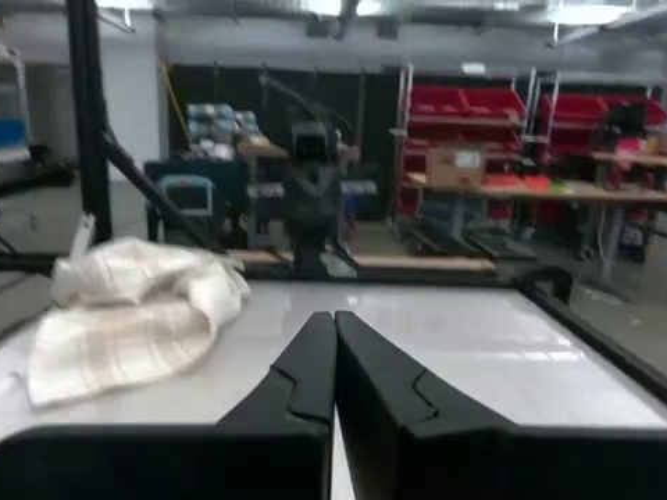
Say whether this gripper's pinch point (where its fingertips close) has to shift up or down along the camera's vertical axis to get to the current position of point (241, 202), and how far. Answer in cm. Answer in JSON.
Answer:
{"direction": "up", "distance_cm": 31.8}

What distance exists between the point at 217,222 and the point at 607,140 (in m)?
3.452

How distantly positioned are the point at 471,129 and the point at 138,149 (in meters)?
3.299

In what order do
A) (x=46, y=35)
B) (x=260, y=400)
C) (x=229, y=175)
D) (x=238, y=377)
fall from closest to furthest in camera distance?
(x=260, y=400) < (x=238, y=377) < (x=229, y=175) < (x=46, y=35)

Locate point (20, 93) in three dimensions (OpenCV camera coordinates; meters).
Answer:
(-2.978, -1.489, 3.998)

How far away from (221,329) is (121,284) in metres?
0.137

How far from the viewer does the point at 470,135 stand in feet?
13.968

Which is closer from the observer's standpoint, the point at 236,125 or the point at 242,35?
the point at 236,125

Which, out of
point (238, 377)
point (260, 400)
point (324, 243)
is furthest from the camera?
point (324, 243)

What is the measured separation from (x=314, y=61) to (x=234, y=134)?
2.043m

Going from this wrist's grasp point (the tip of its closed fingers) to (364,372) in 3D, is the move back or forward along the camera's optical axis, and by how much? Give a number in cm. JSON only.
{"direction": "back", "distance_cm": 3.4}

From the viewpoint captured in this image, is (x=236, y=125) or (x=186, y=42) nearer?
(x=236, y=125)

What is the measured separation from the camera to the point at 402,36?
442.3cm

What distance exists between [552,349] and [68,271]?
60.7 centimetres

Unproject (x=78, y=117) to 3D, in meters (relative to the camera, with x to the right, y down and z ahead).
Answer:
(-0.407, -0.212, 0.681)

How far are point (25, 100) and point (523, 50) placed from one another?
15.932 ft

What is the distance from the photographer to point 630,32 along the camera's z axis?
452.3 centimetres

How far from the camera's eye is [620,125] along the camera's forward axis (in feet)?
13.408

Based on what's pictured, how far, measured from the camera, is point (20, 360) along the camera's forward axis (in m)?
0.453

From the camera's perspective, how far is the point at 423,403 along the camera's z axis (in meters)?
0.064

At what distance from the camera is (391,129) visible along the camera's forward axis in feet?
14.441

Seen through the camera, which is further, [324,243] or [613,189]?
[613,189]

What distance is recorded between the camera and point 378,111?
4354 mm

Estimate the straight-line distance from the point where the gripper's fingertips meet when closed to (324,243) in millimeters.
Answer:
666

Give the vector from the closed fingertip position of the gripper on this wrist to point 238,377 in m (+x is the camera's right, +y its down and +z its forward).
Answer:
(-0.101, 0.114, 0.354)

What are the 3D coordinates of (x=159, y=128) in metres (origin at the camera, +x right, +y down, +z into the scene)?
(-1.788, -1.244, 4.455)

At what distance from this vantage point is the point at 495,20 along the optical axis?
4436 mm
